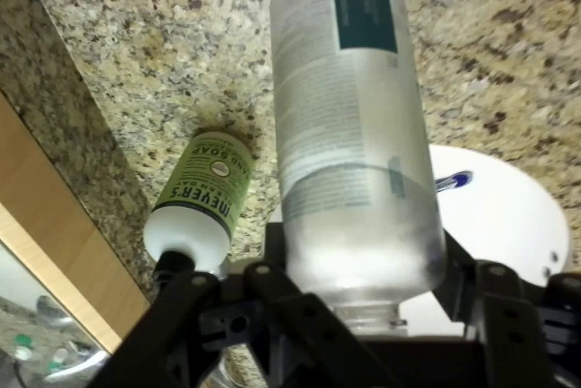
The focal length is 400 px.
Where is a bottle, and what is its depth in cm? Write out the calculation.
Position in the image: (190, 225)
Endpoints: (163, 190), (238, 216)
Span in pixels = sqrt((238 - 163)^2 + (216 - 190)^2) = 79 px
Actual span ≈ 6.1 cm
Depth = focal length * actual span / span in pixels = 400 * 6.1 / 79 = 30.9 cm
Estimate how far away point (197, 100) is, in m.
0.34
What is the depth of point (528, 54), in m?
0.28
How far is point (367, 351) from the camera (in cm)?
8.0
